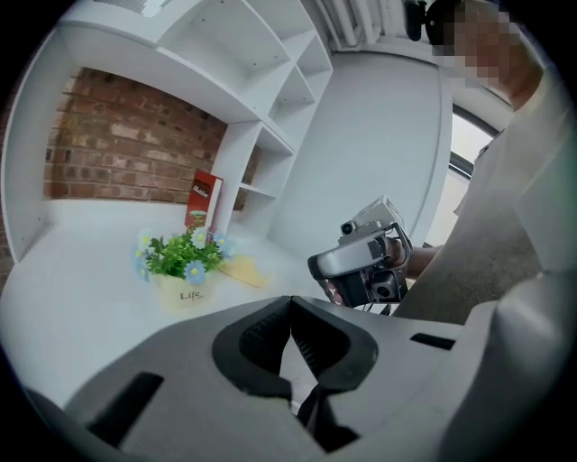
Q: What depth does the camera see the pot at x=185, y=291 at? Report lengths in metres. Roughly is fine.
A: I'd say 0.19 metres.
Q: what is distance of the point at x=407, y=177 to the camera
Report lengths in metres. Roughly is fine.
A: The camera is 0.66 metres from the point at x=407, y=177.
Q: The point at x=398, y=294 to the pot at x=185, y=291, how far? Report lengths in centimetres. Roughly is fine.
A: Straight line: 33 centimetres.
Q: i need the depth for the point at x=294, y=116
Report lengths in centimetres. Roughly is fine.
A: Somewhere near 66 centimetres.
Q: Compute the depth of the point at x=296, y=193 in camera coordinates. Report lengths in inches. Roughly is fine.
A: I'd say 38 inches.
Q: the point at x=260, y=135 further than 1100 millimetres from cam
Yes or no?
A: no
